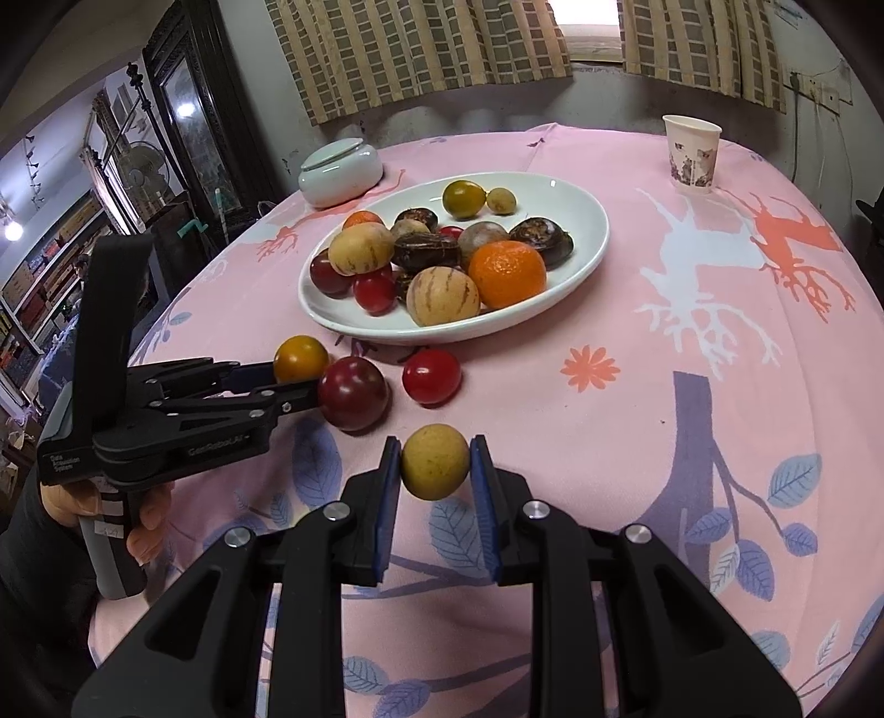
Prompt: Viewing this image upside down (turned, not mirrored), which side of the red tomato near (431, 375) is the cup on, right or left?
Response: left

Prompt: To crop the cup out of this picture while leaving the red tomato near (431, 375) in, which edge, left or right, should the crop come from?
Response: right

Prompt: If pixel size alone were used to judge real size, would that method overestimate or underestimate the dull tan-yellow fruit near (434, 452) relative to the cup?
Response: overestimate

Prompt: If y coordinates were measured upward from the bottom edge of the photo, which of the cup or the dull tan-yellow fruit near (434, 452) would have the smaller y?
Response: the dull tan-yellow fruit

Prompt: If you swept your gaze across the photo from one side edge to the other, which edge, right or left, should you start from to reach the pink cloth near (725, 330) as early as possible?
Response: right

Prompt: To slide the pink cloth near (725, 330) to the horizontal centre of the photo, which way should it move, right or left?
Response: left

